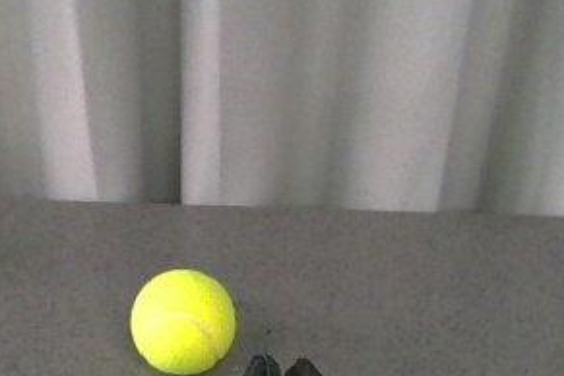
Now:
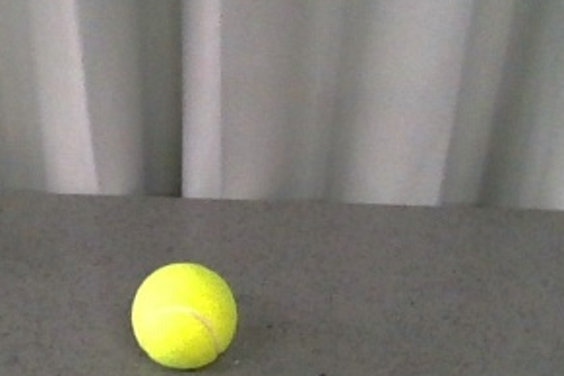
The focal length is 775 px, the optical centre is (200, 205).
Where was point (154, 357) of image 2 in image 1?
[153, 363]
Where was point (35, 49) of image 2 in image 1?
[35, 56]
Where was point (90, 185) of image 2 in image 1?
[89, 191]
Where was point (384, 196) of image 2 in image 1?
[383, 202]
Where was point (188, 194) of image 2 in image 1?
[187, 201]
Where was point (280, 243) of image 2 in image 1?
[278, 249]
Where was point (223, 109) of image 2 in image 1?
[222, 115]
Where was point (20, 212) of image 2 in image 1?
[19, 218]
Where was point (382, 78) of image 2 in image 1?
[380, 84]
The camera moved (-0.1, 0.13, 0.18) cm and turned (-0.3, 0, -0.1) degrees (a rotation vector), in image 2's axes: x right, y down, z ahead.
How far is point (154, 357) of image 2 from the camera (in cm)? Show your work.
Same point in image 1: (153, 363)
Lens distortion: small
Corrected for the turn = (153, 363) rotated by (0.3, 0, 0.1) degrees = (153, 359)
Parallax in y = 359 - 357 = 2 px, too small to triangulate
Depth by eye ≈ 49.3 cm
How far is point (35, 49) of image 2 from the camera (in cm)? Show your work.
Same point in image 1: (35, 56)
Lens distortion: small
Corrected for the turn = (35, 56) rotated by (0.3, 0, 0.1) degrees = (35, 51)
Parallax in y = 51 - 49 = 2 px, too small to triangulate
Depth by eye ≈ 65.0 cm
